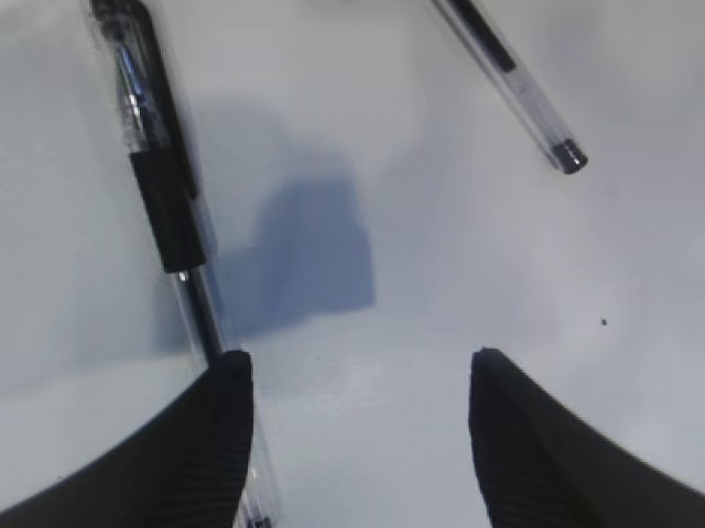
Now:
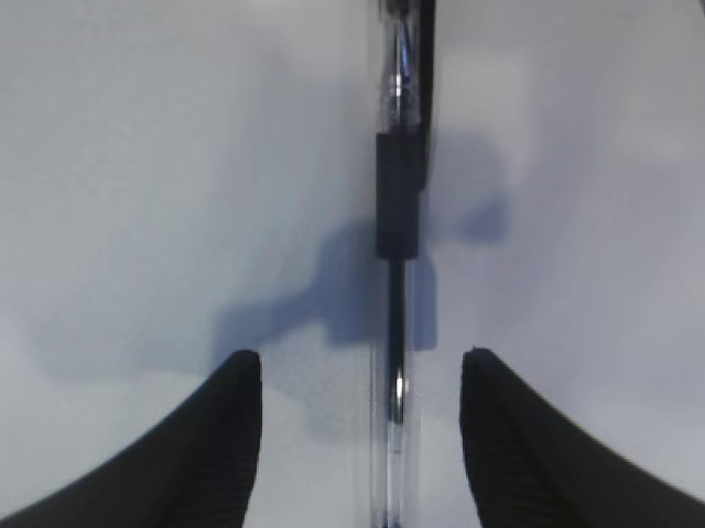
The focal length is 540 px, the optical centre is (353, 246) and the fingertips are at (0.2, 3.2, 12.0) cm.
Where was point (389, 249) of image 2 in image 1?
[174, 262]
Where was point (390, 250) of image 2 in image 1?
[175, 263]
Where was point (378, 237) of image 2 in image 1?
[160, 253]
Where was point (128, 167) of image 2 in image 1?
out of view
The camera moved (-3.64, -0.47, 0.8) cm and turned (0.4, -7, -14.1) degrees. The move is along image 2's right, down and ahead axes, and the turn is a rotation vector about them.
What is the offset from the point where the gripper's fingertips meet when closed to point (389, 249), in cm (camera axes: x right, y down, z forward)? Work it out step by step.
In image 1: (174, 262)
Lens distortion: small
With the camera's turn undone = (174, 262) rotated by (-0.4, 7, 14.1) degrees = (245, 230)
Shift in x = 245 − 389 = -144 px
Pixels from centre = 245 − 353 = -108 px
Depth = (focal length × move right − pixels from centre × move ahead) ÷ shift = (540 × (-3.64) − (-108) × 0.8) ÷ (-144) = (-1965.6 − (-86.4)) ÷ (-144) = -1879.2 ÷ (-144) = 13.1 cm
Right of the camera = (x − centre x) × depth ÷ focal length = (389 − 353) × 13.1 ÷ 540 = 0.9 cm
Down from the camera = (y − centre y) × depth ÷ focal length = (249 − 246) × 13.1 ÷ 540 = 0.1 cm
Offset = (right, down, depth) − fingertips = (0.9, 0.1, 13.1) − (0.2, 3.2, 12.0) = (0.7, -3.1, 1.1) cm
Is that point where the fingertips would close? no
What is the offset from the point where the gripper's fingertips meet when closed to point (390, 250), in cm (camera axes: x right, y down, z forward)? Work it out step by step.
In image 1: (175, 263)
Lens distortion: small
With the camera's turn undone = (175, 263) rotated by (-0.4, 7, 14.1) degrees = (246, 232)
Shift in x = 246 − 390 = -144 px
Pixels from centre = 246 − 353 = -107 px
Depth = (focal length × move right − pixels from centre × move ahead) ÷ shift = (540 × (-3.64) − (-107) × 0.8) ÷ (-144) = (-1965.6 − (-85.6)) ÷ (-144) = -1880 ÷ (-144) = 13.1 cm
Right of the camera = (x − centre x) × depth ÷ focal length = (390 − 353) × 13.1 ÷ 540 = 0.9 cm
Down from the camera = (y − centre y) × depth ÷ focal length = (250 − 246) × 13.1 ÷ 540 = 0.1 cm
Offset = (right, down, depth) − fingertips = (0.9, 0.1, 13.1) − (0.2, 3.2, 12.0) = (0.7, -3.1, 1.1) cm
Is that point where the fingertips would close? no
